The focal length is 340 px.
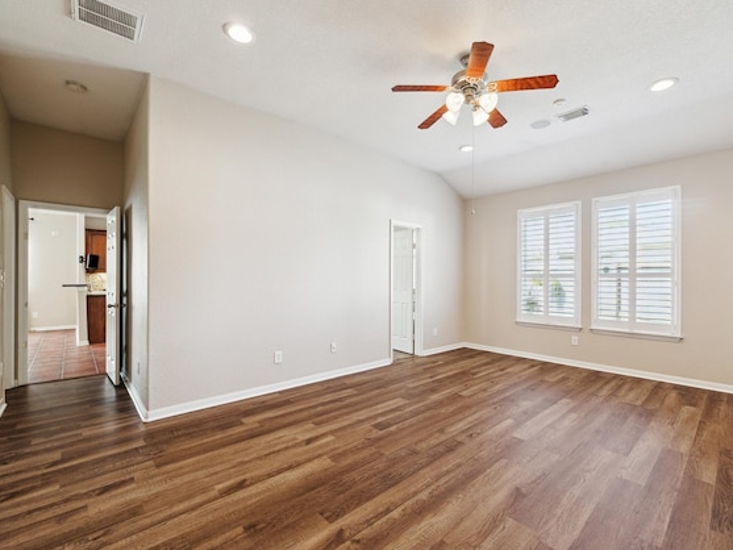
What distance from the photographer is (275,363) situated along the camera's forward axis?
3949 millimetres

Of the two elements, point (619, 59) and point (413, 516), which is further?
point (619, 59)

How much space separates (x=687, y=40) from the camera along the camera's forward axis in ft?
8.05

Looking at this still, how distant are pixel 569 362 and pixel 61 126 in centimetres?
750

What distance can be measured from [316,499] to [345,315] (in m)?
2.71

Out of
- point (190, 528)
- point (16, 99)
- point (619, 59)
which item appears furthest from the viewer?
point (16, 99)

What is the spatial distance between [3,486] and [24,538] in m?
0.71

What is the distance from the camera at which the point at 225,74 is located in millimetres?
3159

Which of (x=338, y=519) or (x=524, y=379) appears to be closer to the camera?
(x=338, y=519)

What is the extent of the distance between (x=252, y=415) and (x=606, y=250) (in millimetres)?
5032

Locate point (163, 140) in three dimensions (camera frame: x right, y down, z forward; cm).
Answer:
(-186, -124, 326)

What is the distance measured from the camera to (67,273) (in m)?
8.75

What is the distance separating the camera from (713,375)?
3.94 m

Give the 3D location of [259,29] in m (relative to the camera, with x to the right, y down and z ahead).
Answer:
(-0.77, -1.79, 2.56)

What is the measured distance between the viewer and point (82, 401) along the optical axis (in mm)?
3692

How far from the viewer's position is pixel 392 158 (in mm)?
5237

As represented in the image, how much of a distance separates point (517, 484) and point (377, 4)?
326 cm

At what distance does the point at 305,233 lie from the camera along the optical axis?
13.9 feet

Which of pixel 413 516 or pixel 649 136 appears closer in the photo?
pixel 413 516

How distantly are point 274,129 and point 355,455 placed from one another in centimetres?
344

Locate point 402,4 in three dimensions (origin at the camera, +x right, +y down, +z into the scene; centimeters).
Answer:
(24, -178, 227)

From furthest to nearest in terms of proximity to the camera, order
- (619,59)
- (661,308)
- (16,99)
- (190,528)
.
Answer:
1. (661,308)
2. (16,99)
3. (619,59)
4. (190,528)

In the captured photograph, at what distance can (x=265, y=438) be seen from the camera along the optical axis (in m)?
2.80
